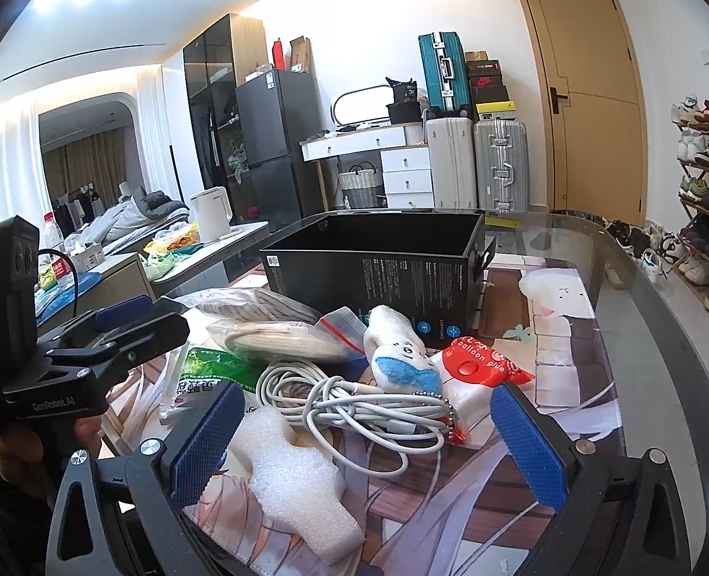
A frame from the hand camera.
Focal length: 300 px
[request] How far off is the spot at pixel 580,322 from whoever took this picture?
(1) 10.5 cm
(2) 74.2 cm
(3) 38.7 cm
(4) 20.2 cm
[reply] 4
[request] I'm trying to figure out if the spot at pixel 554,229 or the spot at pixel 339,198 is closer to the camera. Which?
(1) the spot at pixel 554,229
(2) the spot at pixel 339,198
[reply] 1
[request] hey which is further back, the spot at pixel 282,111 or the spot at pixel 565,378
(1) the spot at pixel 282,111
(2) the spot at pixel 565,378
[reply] 1
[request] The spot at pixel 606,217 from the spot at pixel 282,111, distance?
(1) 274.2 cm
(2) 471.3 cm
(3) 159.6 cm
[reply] 1
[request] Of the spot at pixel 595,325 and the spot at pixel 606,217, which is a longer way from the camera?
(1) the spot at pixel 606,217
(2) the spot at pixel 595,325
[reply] 1
